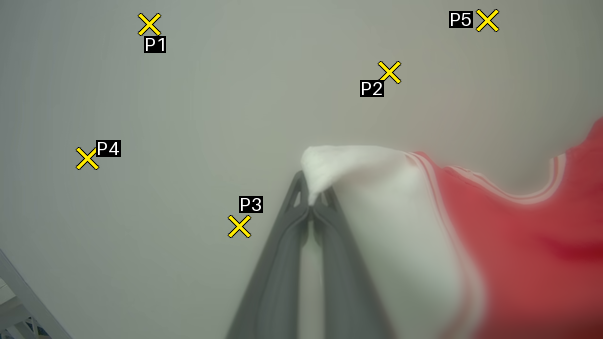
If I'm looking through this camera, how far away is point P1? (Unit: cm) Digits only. 27
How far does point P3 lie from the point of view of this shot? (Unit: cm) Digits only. 25
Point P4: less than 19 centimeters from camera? no
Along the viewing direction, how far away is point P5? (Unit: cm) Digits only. 30
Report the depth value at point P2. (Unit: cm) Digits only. 29
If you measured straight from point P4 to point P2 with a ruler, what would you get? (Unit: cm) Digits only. 40
